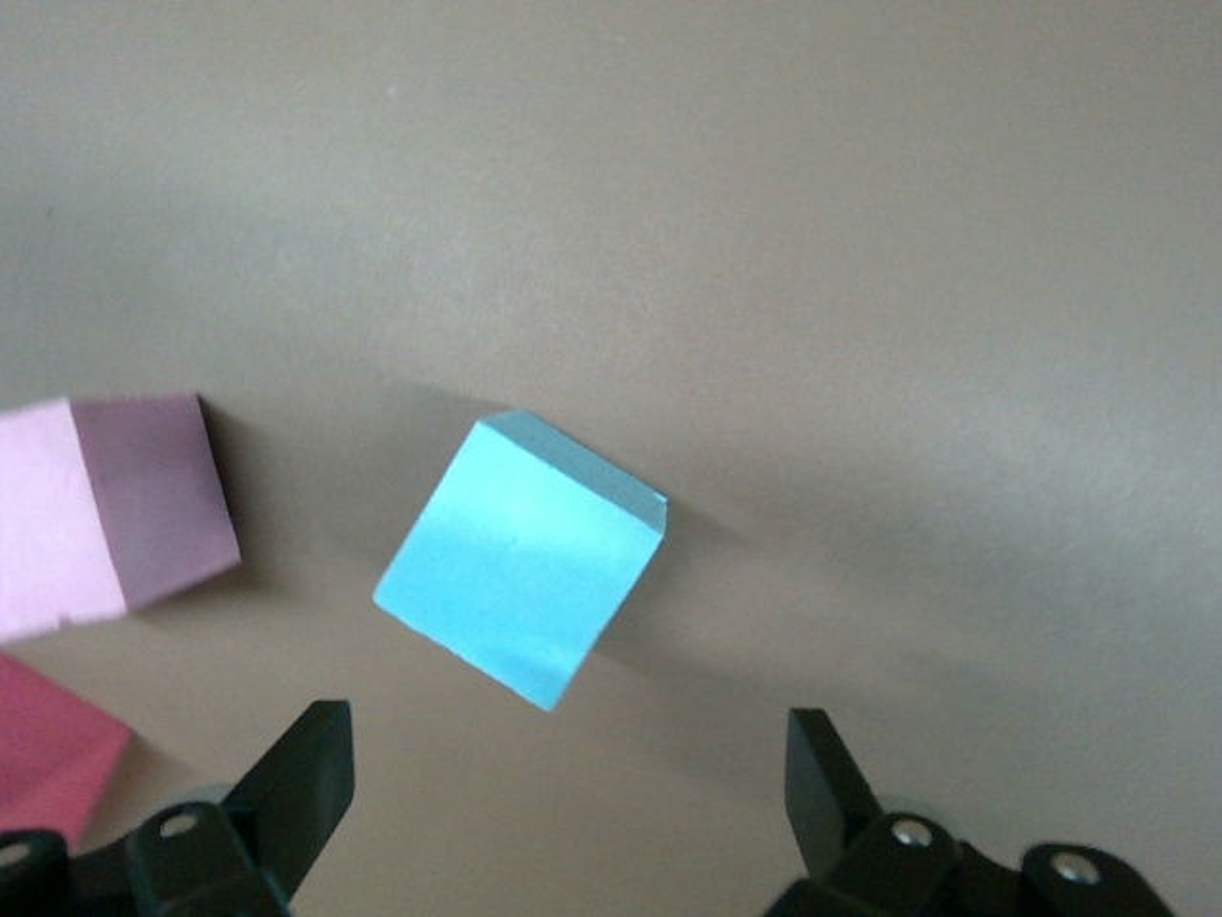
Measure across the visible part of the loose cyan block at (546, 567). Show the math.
Real size ≈ 5.9 cm
Opposite edges: (431, 496), (616, 611)
Size in the image = √((616 - 431)² + (611 - 496)²) = 218 px
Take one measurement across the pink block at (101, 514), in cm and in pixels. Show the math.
Real size ≈ 6.2 cm
Opposite edges: (75, 402), (124, 614)
Size in the image = √((124 - 75)² + (614 - 402)²) = 218 px
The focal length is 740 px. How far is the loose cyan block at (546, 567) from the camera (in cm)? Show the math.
Distance = focal length · real size / size in the image = 740 · 5.9 / 218 = 20.0 cm
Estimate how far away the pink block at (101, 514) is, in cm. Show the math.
Distance = focal length · real size / size in the image = 740 · 6.2 / 218 = 21.0 cm
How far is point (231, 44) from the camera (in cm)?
24.8
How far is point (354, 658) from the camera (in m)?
0.27
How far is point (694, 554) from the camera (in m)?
0.26
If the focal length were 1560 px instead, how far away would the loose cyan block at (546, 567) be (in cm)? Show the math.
Distance = focal length · real size / size in the image = 1560 · 5.9 / 218 = 42.2 cm
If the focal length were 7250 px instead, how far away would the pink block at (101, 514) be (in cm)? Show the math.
Distance = focal length · real size / size in the image = 7250 · 6.2 / 218 = 206.2 cm
